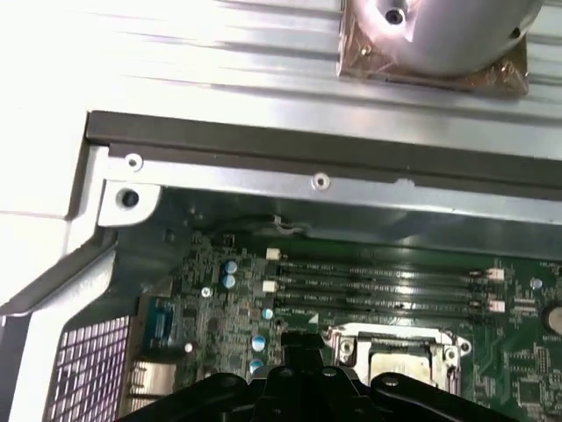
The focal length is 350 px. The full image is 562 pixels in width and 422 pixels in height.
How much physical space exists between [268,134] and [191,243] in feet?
0.532

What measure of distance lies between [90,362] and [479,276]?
0.238m

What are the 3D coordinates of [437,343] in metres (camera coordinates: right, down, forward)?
(0.104, 0.085, 0.229)

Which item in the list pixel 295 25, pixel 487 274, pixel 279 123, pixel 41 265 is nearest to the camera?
pixel 41 265

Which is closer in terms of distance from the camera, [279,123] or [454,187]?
[454,187]

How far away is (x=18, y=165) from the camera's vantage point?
0.089 m

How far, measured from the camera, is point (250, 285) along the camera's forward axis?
237mm

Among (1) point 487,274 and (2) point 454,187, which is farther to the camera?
(1) point 487,274

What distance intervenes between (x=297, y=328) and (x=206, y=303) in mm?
63

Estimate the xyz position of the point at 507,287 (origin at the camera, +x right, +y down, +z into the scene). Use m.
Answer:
(0.161, 0.051, 0.245)

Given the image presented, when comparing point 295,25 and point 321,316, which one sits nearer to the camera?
point 321,316

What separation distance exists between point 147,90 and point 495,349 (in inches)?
12.52

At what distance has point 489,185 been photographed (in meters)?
0.097

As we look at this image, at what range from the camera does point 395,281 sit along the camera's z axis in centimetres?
24.1

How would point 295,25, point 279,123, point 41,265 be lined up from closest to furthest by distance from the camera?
point 41,265, point 279,123, point 295,25

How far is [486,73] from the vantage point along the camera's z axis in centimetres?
28.9

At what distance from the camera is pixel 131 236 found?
0.112 meters

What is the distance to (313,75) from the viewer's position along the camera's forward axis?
0.940 feet

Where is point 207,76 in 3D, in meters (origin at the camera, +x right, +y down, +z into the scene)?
(-0.059, -0.111, 0.277)

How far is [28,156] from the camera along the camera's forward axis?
0.294ft

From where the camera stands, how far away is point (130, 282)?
0.140m

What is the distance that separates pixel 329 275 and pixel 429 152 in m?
0.155

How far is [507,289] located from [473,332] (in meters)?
0.040
